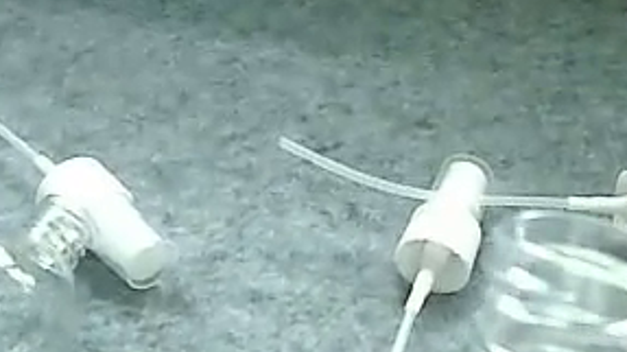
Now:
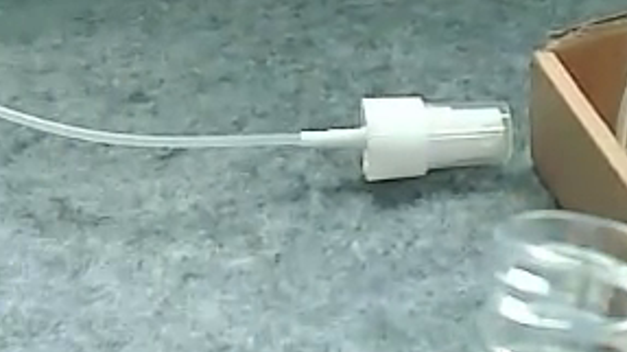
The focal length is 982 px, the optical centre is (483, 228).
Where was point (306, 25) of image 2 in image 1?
[574, 81]
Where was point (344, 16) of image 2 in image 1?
[609, 78]
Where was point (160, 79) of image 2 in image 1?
[442, 110]
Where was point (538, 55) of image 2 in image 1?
out of view
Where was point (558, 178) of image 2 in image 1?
out of view
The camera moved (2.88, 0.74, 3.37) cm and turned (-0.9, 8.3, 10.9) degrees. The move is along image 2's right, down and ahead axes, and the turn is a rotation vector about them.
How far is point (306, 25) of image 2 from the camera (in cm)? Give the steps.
In image 1: (574, 81)
Lens distortion: small
Without the rotation = (574, 81) rotated by (0.9, -8.3, -10.9) degrees = (401, 64)
Disparity in x = 401 - 306 = 95 px
Pixels from centre = 401 - 483 = -82 px
Depth = (focal length * move right - pixels from centre * move ahead) / disparity = (982 * 2.88 - (-82) * 3.37) / 95 = (2828.16 - (-276.34)) / 95 = 3104.5 / 95 = 32.7 cm
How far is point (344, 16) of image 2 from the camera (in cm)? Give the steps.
In image 1: (609, 78)
Lens distortion: small
Without the rotation = (609, 78) rotated by (0.9, -8.3, -10.9) degrees = (435, 56)
Disparity in x = 435 - 344 = 91 px
Pixels from centre = 435 - 483 = -48 px
Depth = (focal length * move right - pixels from centre * move ahead) / disparity = (982 * 2.88 - (-48) * 3.37) / 91 = (2828.16 - (-161.76)) / 91 = 2989.92 / 91 = 32.9 cm
